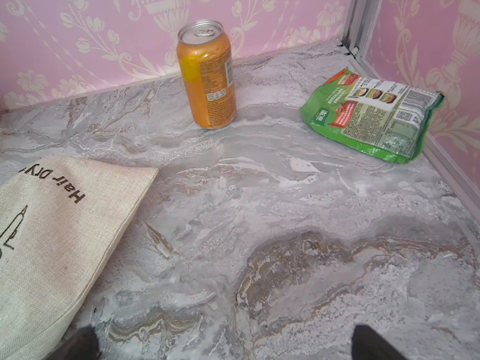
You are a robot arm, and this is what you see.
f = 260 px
**Calling sorted(objects, key=lambda o: o.y) on pixel coordinates with y pointing down, which is first, the beige pouch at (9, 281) or the green packet at (371, 114)?
(A) the beige pouch
(B) the green packet**
B

**If the beige pouch should be pushed toward the green packet at (371, 114), do the fingers go on its left or right side in the camera image?
(A) left
(B) right**
A

**Cropping steadily from the left border, which object starts losing pixels first: the beige pouch or the green packet at (371, 114)?
(A) the beige pouch
(B) the green packet**
A

**If a fog effect that thickens with distance were added to this image, which of the beige pouch or the green packet at (371, 114) would stay more clearly visible?
(A) the green packet
(B) the beige pouch**
B

**Someone says the beige pouch is farther from the camera than the green packet at (371, 114). Are they right?
(A) yes
(B) no**
B

